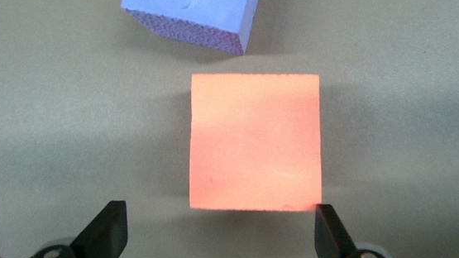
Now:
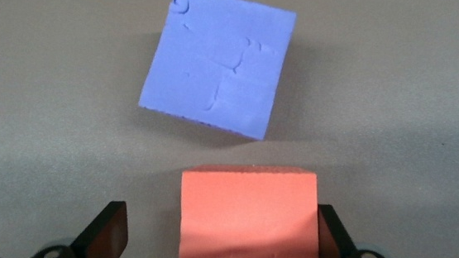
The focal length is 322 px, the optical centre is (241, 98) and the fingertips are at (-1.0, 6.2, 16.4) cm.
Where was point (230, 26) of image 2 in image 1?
out of view
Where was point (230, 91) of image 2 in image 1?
out of view
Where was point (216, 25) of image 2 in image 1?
out of view
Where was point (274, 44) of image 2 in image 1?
out of view
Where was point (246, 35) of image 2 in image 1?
out of view
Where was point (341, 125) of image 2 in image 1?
[325, 37]
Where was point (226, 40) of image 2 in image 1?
out of view
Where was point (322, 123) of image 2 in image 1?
[307, 35]
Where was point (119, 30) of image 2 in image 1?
out of view
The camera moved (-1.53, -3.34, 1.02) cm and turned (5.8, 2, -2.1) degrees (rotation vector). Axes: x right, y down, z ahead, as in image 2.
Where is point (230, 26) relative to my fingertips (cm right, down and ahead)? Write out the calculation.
In image 1: out of view, so can't triangulate
Depth ≈ 14.9 cm
Right of the camera = (x − centre x) × depth / focal length = (230 − 241) × 14.9 / 322 = -0.5 cm
Down from the camera = (y − centre y) × depth / focal length = (26 − 98) × 14.9 / 322 = -3.3 cm
Offset = (right, down, depth) − fingertips = (-0.5, -3.3, 14.9) − (-1.0, 6.2, 16.4) = (0.5, -9.5, -1.5) cm
Between the fingers? no
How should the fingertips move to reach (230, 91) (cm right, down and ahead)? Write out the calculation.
In image 1: out of view, so can't triangulate
Depth ≈ 14.4 cm
Right of the camera = (x − centre x) × depth / focal length = (230 − 241) × 14.4 / 322 = -0.5 cm
Down from the camera = (y − centre y) × depth / focal length = (91 − 98) × 14.4 / 322 = -0.3 cm
Offset = (right, down, depth) − fingertips = (-0.5, -0.3, 14.4) − (-1.0, 6.2, 16.4) = (0.5, -6.5, -2.0) cm
Between the fingers? no
